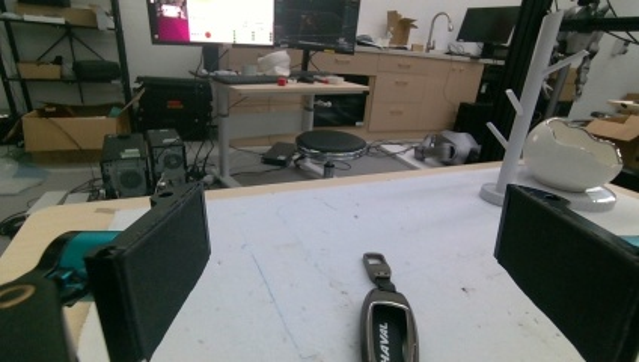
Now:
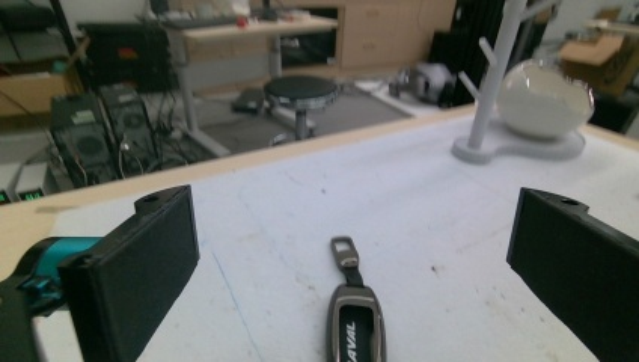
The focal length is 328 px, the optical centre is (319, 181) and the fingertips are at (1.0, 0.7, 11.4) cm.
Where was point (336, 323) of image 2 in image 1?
[370, 319]
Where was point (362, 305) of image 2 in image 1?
[395, 306]
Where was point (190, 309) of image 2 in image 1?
[230, 298]
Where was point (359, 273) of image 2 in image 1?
[391, 283]
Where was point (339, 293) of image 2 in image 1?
[372, 296]
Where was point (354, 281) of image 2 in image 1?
[387, 287]
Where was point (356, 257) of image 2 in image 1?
[388, 270]
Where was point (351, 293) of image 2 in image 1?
[384, 296]
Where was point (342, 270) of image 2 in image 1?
[374, 281]
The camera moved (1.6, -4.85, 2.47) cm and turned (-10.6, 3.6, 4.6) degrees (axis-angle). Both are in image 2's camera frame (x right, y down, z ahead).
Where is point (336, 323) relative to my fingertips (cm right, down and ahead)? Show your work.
In image 1: (370, 319)
Lens distortion: small
Without the rotation = (370, 319) rotated by (10.6, -3.6, -4.6) degrees = (355, 248)
Shift in y = 248 − 323 = -75 px
Pixels from centre = 248 − 181 = 67 px
Depth = (focal length × move down − pixels from centre × move ahead) / shift = (328 × (-4.85) − 67 × 2.47) / (-75) = (-1590.8 − 165.49) / (-75) = -1756.29 / (-75) = 23.4 cm
Right of the camera = (x − centre x) × depth / focal length = (336 − 319) × 23.4 / 328 = 1.2 cm
Down from the camera = (y − centre y) × depth / focal length = (323 − 181) × 23.4 / 328 = 10.1 cm
Offset = (right, down, depth) − fingertips = (1.2, 10.1, 23.4) − (1.0, 0.7, 11.4) = (0.2, 9.4, 12.0) cm
Is that point where the fingertips would close? no
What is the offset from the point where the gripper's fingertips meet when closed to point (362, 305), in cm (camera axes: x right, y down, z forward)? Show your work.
In image 1: (395, 306)
Lens distortion: small
Without the rotation = (395, 306) rotated by (10.6, -3.6, -4.6) degrees = (377, 234)
Shift in y = 234 − 305 = -71 px
Pixels from centre = 234 − 181 = 53 px
Depth = (focal length × move down − pixels from centre × move ahead) / shift = (328 × (-4.85) − 53 × 2.47) / (-71) = (-1590.8 − 130.91) / (-71) = -1721.71 / (-71) = 24.2 cm
Right of the camera = (x − centre x) × depth / focal length = (362 − 319) × 24.2 / 328 = 3.2 cm
Down from the camera = (y − centre y) × depth / focal length = (305 − 181) × 24.2 / 328 = 9.1 cm
Offset = (right, down, depth) − fingertips = (3.2, 9.1, 24.2) − (1.0, 0.7, 11.4) = (2.2, 8.4, 12.8) cm
Is that point where the fingertips would close? no
